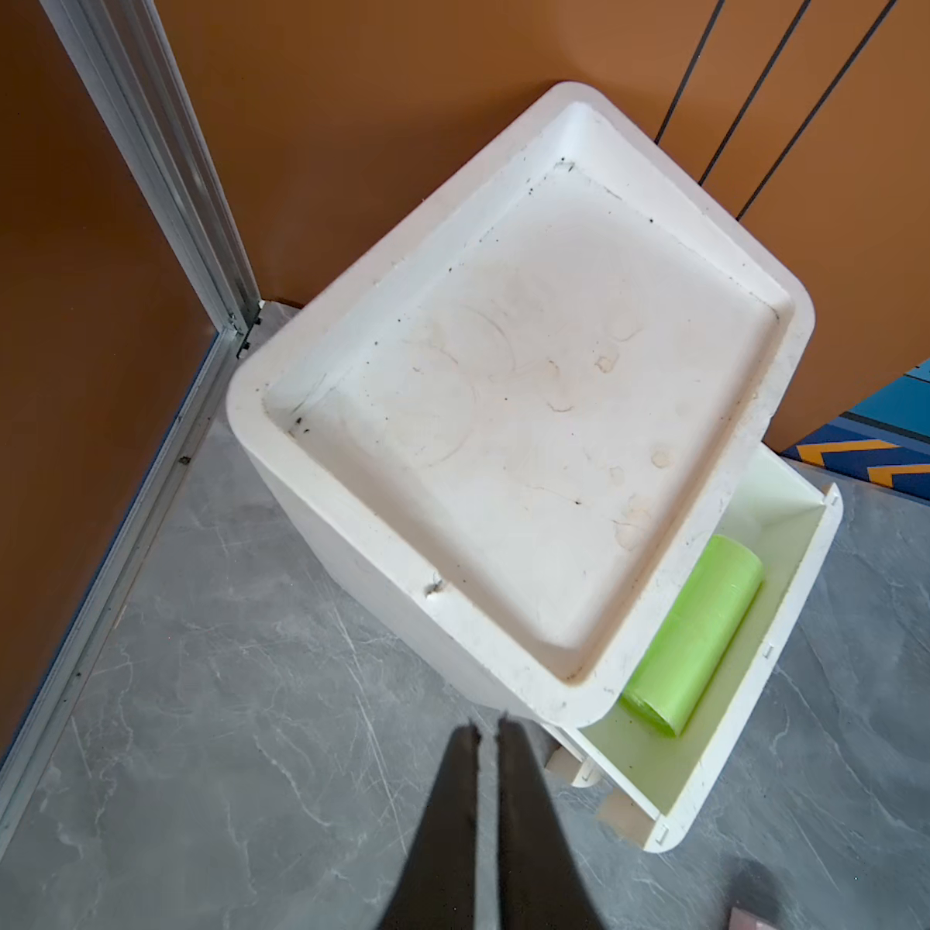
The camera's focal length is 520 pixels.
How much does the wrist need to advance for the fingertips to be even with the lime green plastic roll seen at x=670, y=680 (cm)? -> About 18.0 centimeters.
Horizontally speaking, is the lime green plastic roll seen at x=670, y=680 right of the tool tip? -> Yes.
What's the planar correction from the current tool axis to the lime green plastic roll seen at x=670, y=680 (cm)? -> Right: 11.5 centimeters and down: 18.9 centimeters.
